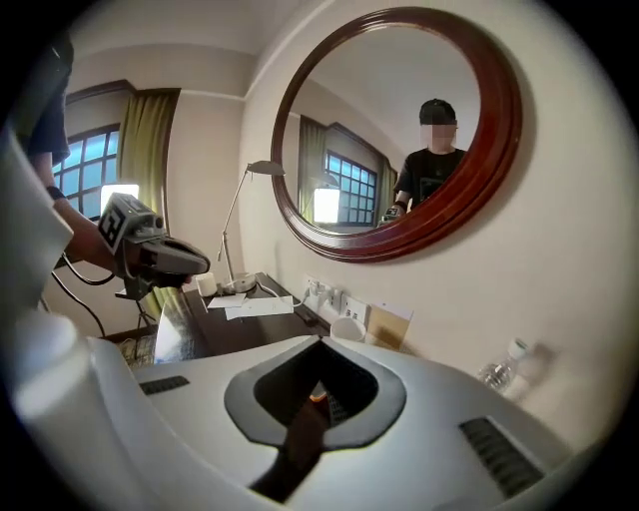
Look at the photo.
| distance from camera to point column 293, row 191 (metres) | 0.540 |
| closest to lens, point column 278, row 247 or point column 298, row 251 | point column 298, row 251 |
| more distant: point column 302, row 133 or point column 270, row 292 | point column 270, row 292 |
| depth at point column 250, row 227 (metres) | 1.015 |
